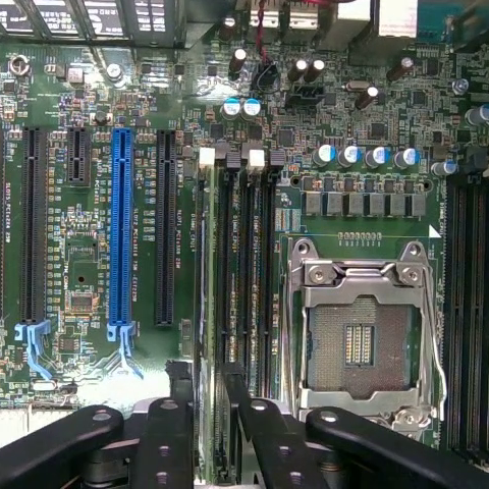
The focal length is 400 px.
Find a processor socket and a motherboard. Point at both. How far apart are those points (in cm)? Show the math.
Processor socket: pixel (368, 362), depth ≈ 19.5 cm
Motherboard: pixel (96, 216), depth ≈ 19.2 cm
Difference in the image plane ≈ 15.0 cm
Depth difference = 19.5 − 19.2 = 0.3 cm
Total distance = √(difference in the image plane² + depth difference²) = √(15.0² + 0.3²) = 15.0 cm
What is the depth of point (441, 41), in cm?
19.8
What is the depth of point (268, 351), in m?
0.194
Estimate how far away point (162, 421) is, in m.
0.099
